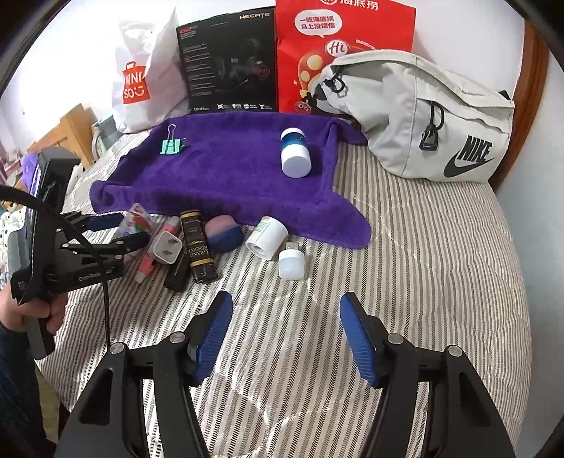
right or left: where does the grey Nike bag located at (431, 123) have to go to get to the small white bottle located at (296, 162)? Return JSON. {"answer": "left"}
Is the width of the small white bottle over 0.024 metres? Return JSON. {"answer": true}
